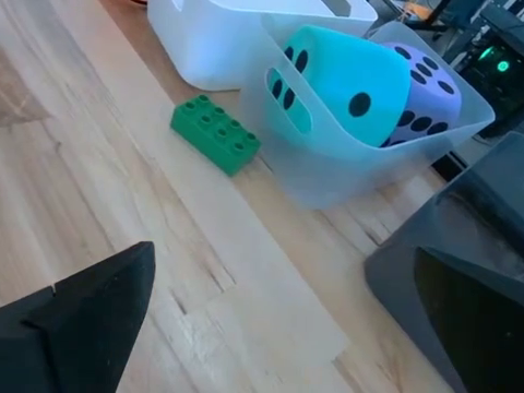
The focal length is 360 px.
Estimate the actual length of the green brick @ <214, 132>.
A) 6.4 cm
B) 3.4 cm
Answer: A
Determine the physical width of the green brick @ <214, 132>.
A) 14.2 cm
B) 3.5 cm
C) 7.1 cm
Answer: B
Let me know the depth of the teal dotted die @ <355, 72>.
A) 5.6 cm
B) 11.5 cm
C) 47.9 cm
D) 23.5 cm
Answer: D
